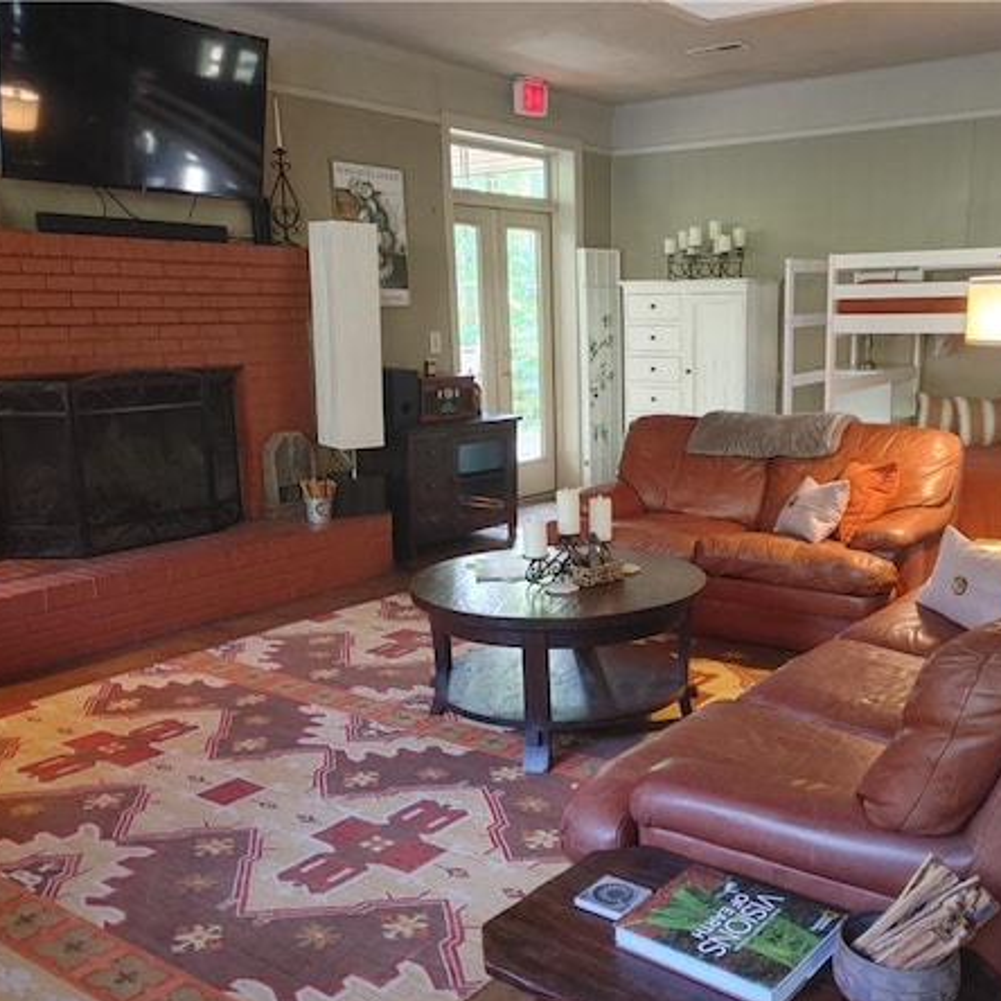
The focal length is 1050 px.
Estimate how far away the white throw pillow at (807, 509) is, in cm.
409.8
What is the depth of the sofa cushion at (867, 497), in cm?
423.0
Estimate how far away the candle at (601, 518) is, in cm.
347.7
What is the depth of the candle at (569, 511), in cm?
347.3
